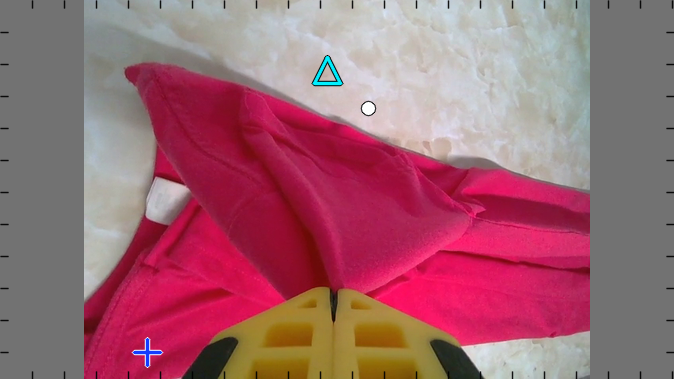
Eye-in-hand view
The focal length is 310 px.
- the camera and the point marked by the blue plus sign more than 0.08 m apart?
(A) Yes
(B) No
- A
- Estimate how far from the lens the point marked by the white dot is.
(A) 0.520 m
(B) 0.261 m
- B
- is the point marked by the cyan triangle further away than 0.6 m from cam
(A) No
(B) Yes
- A
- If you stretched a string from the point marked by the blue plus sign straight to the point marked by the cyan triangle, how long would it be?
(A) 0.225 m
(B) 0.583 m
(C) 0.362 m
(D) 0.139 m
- A
